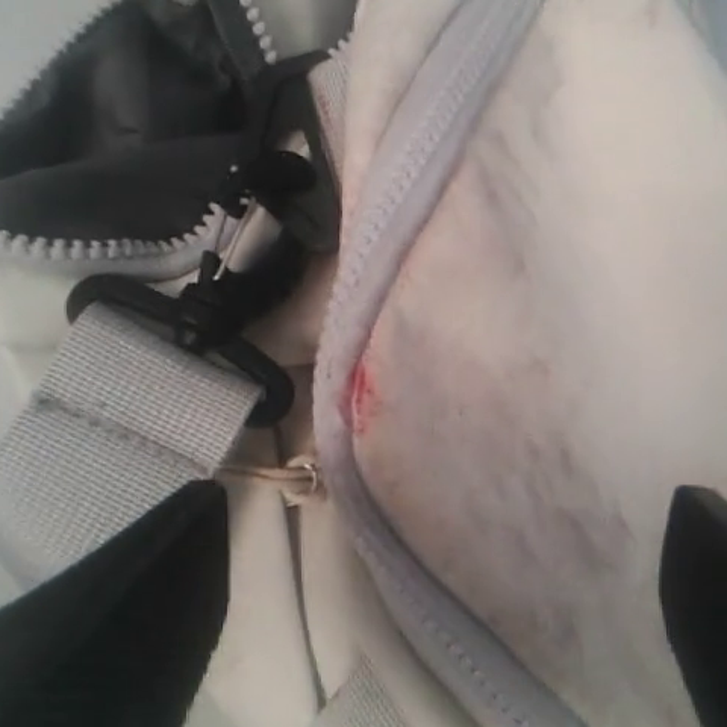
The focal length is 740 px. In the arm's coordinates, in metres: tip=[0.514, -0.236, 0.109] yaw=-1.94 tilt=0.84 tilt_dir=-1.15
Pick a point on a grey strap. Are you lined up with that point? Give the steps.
Grey strap: at (131, 417)
Going straight down, the gripper lands at: (256, 513)
Gap right in the picture ~ -0.032 m
Gap up in the picture ~ 0.021 m
Picture right, in the arm's axes = (cos(yaw), sin(yaw)) = (cos(-1.94), sin(-1.94)) = (-0.361, -0.933)
Picture up, in the arm's axes = (-sin(yaw), cos(yaw)) = (0.933, -0.361)
Move = gap right * picture right + gap up * picture up = -0.032 * (-0.361, -0.933) + 0.021 * (0.933, -0.361) = (0.031, 0.022) m
Goal = tip + move = (0.514, -0.236) + (0.031, 0.022) = (0.545, -0.214) m
Length of the move = sqrt(0.031**2 + 0.022**2) = 0.038 m
Lined up (within 0.02 m)? 0.038 >= 0.02, so no
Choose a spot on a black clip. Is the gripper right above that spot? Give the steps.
Black clip: at (120, 291)
Going straight down, the gripper lands at: (256, 513)
Gap right in the picture ~ -0.035 m
Gap up in the picture ~ 0.047 m
Picture right, in the arm's axes = (cos(yaw), sin(yaw)) = (cos(-1.94), sin(-1.94)) = (-0.361, -0.933)
Picture up, in the arm's axes = (-sin(yaw), cos(yaw)) = (0.933, -0.361)
Move = gap right * picture right + gap up * picture up = -0.035 * (-0.361, -0.933) + 0.047 * (0.933, -0.361) = (0.056, 0.016) m
Goal = tip + move = (0.514, -0.236) + (0.056, 0.016) = (0.570, -0.220) m
Length of the move = sqrt(0.056**2 + 0.016**2) = 0.058 m
Lined up (within 0.02 m)? 0.058 >= 0.02, so no
